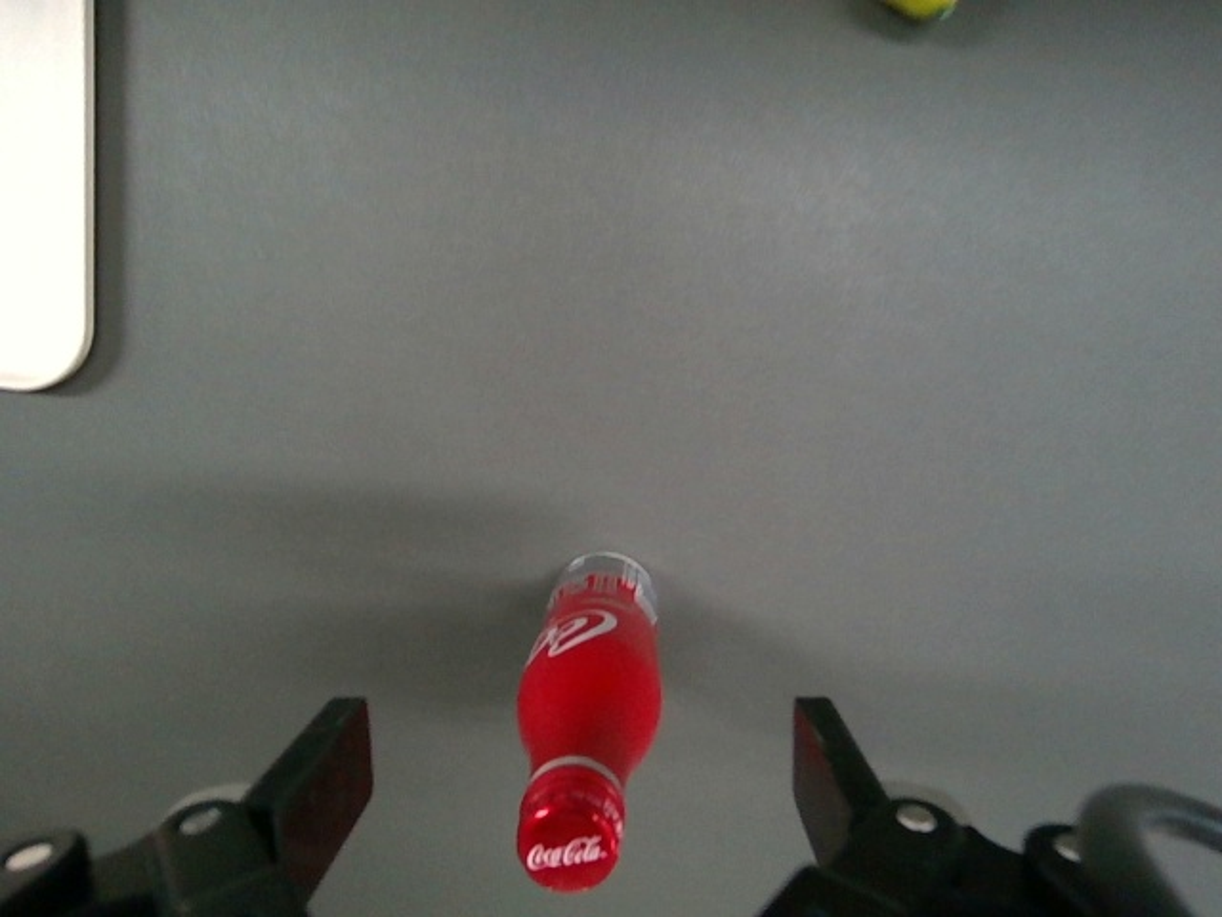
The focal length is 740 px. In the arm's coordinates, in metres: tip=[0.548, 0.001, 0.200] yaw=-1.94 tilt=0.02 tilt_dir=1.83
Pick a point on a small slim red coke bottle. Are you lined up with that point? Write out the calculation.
Small slim red coke bottle: pixel (592, 682)
Where the gripper would land: (607, 509)
Error right in the picture ≈ -0.001 m
Error up in the picture ≈ -0.031 m
Picture right, in the arm's axes = (cos(yaw), sin(yaw)) = (cos(-1.94), sin(-1.94)) = (-0.361, -0.933)
Picture up, in the arm's axes = (-sin(yaw), cos(yaw)) = (0.933, -0.361)
Move = error right × picture right + error up × picture up = -0.001 × (-0.361, -0.933) + (-0.031) × (0.933, -0.361) = (-0.029, 0.012) m
New position = tip + move = (0.548, 0.001) + (-0.029, 0.012) = (0.519, 0.013) m
Distance to move = √((-0.029)² + 0.012²) = 0.031 m
Lined up (within 0.02 m)? 0.031 ≥ 0.02, so no
